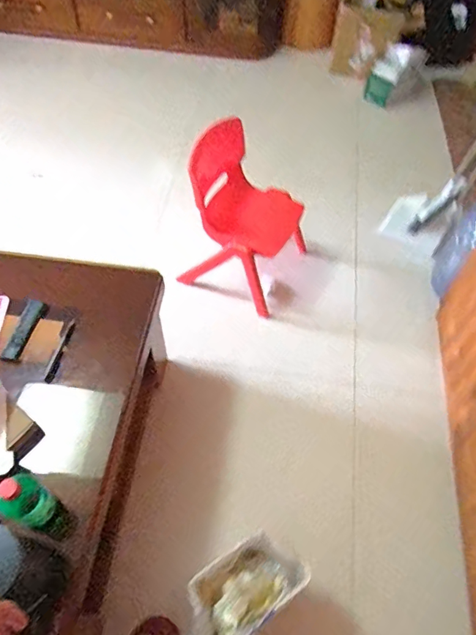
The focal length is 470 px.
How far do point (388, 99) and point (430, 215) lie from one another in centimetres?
101.2

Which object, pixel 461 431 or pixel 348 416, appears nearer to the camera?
pixel 461 431

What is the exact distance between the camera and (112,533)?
1.254 metres

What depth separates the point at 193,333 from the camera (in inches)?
71.89

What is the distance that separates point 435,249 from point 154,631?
1647 millimetres

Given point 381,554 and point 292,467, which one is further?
point 292,467

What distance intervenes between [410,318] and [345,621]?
1.198 m

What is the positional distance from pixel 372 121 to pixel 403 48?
0.369 m

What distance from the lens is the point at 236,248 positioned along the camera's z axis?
5.372 ft

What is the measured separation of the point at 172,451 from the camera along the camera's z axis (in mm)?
1817

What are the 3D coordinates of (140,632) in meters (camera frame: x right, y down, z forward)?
(-0.244, 0.789, 1.174)

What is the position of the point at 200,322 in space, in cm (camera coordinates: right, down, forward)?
(-14.6, 2.0, 182.0)

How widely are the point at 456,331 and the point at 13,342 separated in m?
1.302

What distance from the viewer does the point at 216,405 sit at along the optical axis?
5.919 feet

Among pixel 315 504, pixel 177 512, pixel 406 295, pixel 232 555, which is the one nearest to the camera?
pixel 232 555

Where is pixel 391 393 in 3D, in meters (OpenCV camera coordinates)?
(0.672, 0.330, 2.050)

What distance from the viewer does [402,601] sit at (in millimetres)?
1351

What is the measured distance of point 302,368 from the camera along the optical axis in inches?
67.44

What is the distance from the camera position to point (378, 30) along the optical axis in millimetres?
2464

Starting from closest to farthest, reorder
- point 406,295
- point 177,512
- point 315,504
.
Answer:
point 315,504, point 177,512, point 406,295

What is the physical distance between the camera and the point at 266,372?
1754 mm

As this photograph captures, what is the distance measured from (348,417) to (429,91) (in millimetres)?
1878

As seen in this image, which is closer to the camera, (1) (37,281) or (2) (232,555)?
(2) (232,555)
